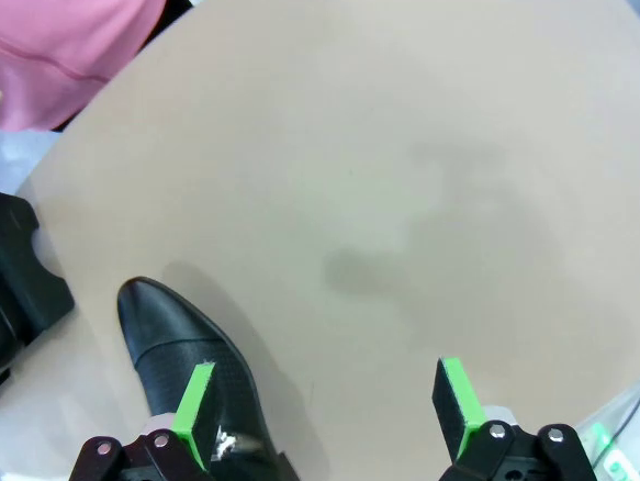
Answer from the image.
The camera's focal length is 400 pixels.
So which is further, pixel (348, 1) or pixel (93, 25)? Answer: Measured from the camera, the farther of pixel (348, 1) and pixel (93, 25) is pixel (93, 25).
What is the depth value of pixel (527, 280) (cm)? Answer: From the viewpoint of this photo, pixel (527, 280) is 32.7 centimeters away.
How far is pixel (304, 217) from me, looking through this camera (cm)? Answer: The distance between the lens and pixel (304, 217) is 36.4 centimeters.
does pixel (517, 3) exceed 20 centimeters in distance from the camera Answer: yes
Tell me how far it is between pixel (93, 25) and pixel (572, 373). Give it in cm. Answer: The actual distance between pixel (93, 25) and pixel (572, 373) is close to 70.6 centimeters.
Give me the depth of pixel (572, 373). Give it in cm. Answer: Relative to the camera, pixel (572, 373) sits at a depth of 31.9 centimeters.
